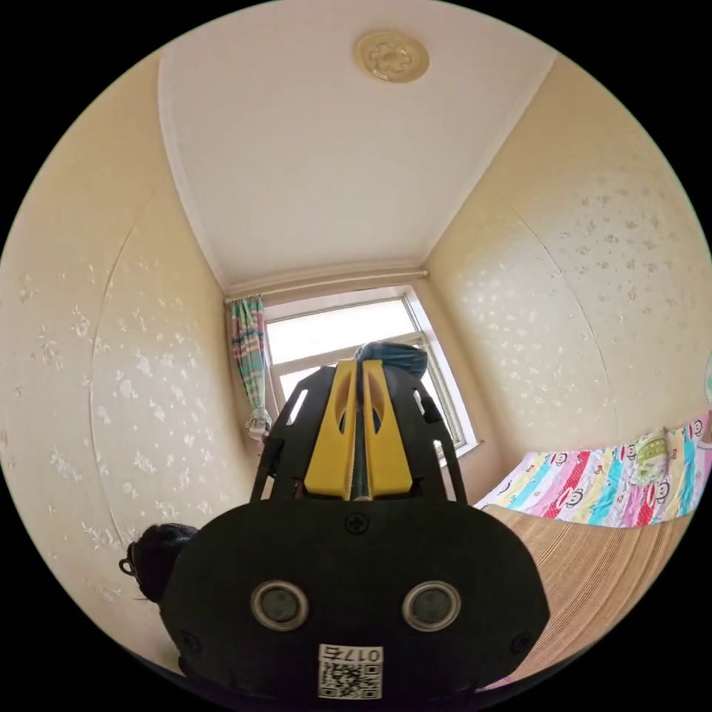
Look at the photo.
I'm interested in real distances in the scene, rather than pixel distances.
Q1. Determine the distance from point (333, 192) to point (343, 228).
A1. ~38.1 centimetres.

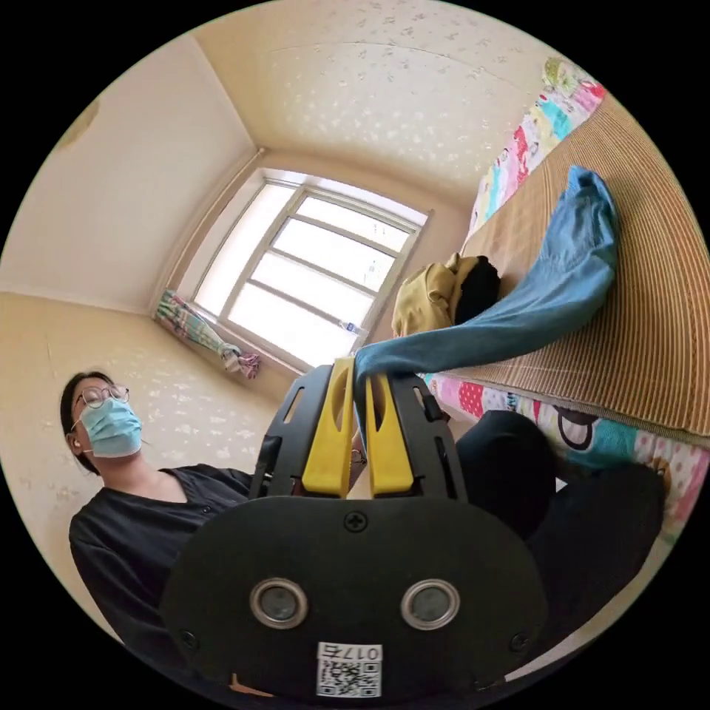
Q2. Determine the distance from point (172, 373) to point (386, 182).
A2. ~230.5 centimetres.

